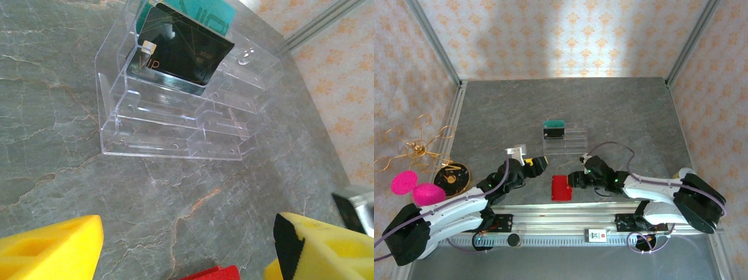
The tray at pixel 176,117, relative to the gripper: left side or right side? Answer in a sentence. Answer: I'm going with left.
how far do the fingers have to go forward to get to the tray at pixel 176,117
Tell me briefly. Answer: 17.3 centimeters ahead.
